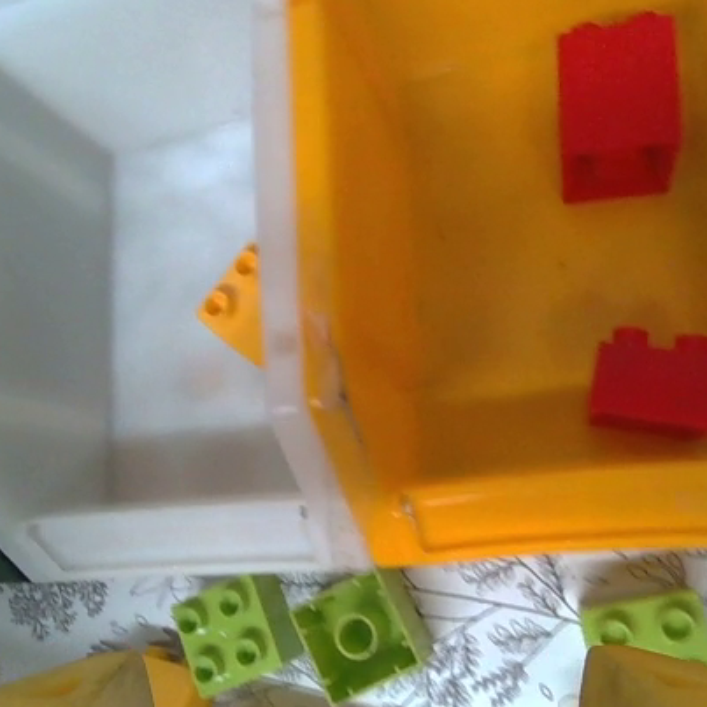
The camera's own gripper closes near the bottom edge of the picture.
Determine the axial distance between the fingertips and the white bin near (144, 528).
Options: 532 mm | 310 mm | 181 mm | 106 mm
106 mm
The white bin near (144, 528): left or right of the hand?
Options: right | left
left
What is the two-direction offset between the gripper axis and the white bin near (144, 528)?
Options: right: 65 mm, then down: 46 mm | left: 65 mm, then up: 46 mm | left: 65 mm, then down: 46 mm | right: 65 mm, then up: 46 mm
left: 65 mm, then down: 46 mm
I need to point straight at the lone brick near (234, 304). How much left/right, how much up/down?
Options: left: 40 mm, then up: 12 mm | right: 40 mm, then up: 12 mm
left: 40 mm, then up: 12 mm
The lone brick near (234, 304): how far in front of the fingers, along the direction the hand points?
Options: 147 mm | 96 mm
147 mm
